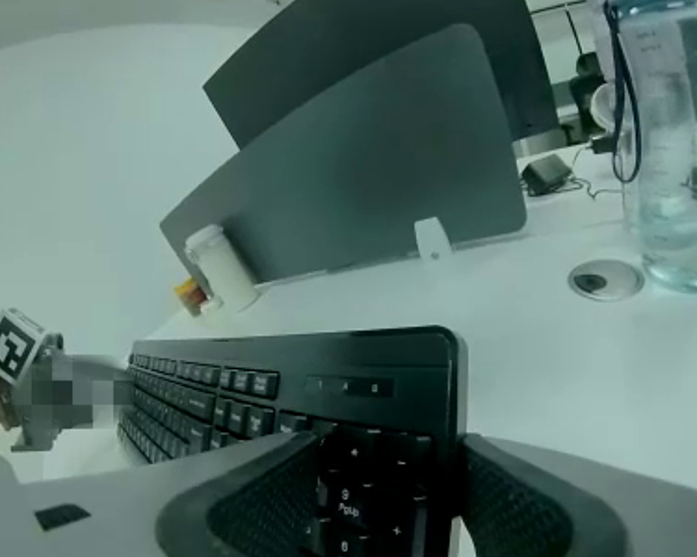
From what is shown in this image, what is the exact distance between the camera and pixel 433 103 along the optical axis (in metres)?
0.270

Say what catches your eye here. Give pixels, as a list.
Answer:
- clear water bottle (679,125)

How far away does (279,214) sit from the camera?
470mm

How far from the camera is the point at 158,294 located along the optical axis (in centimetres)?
114.4

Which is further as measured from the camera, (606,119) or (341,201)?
(606,119)

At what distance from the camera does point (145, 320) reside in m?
1.078

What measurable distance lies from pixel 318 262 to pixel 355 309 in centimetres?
16.8

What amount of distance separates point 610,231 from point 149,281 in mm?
1482

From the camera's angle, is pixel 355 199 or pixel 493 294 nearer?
pixel 493 294

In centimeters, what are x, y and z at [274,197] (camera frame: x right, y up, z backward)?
(-12.3, 13.3, -45.5)

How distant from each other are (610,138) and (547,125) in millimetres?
151

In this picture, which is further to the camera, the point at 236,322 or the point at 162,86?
the point at 162,86

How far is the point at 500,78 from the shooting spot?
0.335m

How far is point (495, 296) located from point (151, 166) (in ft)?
5.102

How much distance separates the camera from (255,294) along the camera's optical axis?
22.74 inches

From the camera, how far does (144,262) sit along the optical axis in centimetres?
113.7

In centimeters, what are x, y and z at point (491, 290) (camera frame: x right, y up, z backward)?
(14.0, -1.1, -25.2)

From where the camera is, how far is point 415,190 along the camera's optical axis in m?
0.336
